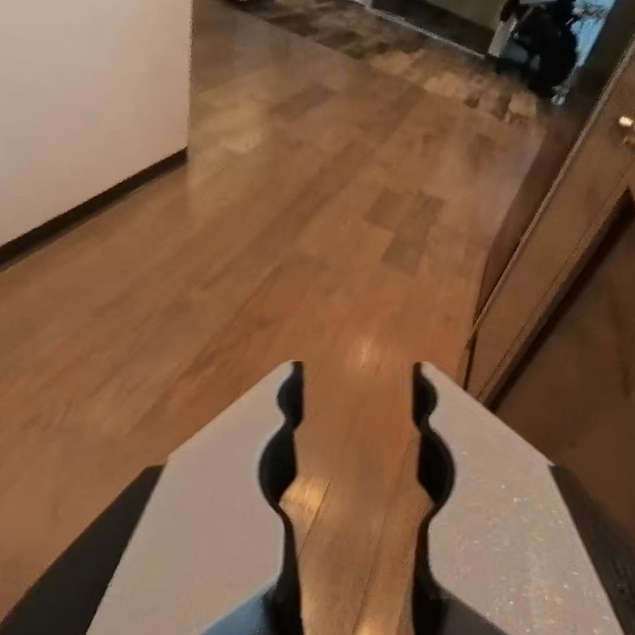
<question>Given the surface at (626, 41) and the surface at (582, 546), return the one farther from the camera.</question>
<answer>the surface at (626, 41)</answer>
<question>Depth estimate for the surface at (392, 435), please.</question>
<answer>4.6 feet</answer>
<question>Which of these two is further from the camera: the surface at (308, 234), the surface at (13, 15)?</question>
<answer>the surface at (308, 234)</answer>
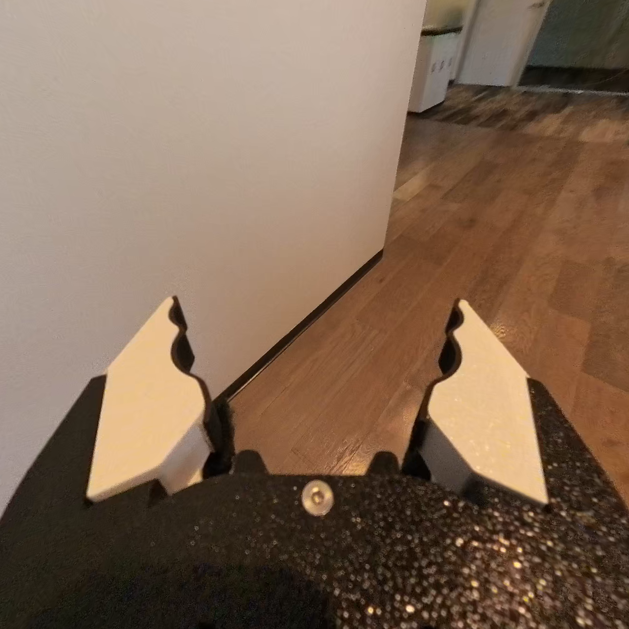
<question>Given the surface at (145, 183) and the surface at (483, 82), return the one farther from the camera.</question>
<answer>the surface at (483, 82)</answer>
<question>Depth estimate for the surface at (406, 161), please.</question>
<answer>8.2 feet</answer>
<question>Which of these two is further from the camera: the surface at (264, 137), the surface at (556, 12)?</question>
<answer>the surface at (556, 12)</answer>
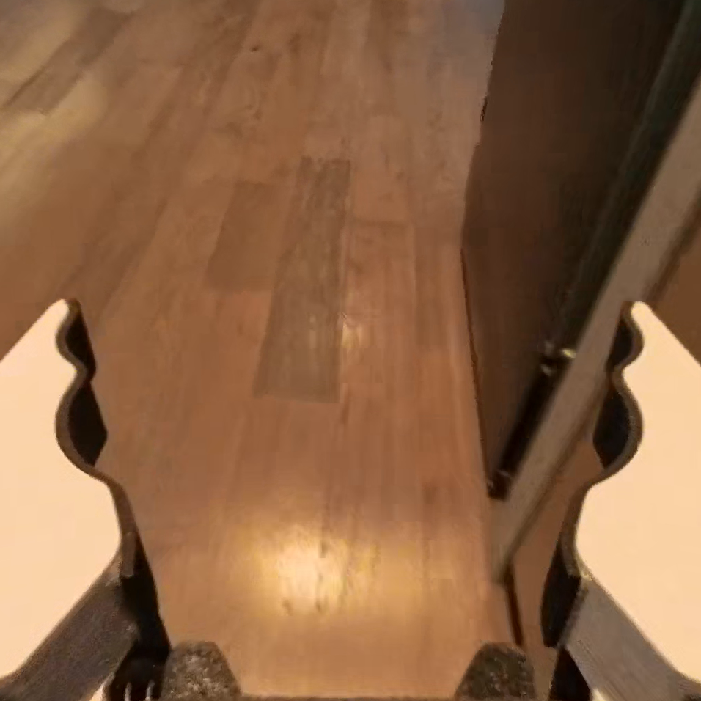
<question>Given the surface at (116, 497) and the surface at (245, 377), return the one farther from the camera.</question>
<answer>the surface at (245, 377)</answer>
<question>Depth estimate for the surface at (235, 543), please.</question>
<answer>3.2 feet</answer>
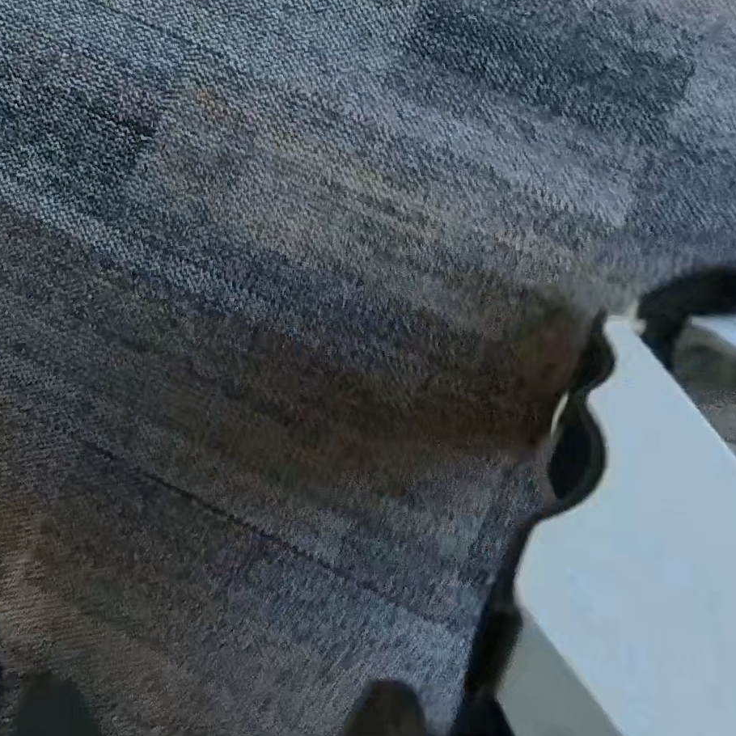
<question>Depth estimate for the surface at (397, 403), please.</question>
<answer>2.6 feet</answer>
